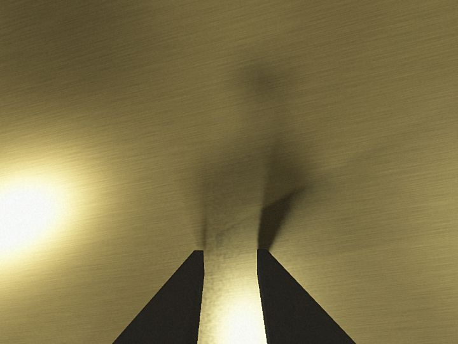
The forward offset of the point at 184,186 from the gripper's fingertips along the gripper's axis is 8 mm.
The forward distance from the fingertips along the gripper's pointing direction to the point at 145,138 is 10 mm.
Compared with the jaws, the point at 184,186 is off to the left.
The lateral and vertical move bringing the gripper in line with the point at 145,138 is 41 mm to the left and 61 mm up.
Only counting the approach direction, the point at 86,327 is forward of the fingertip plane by 17 mm.
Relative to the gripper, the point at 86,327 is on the left.
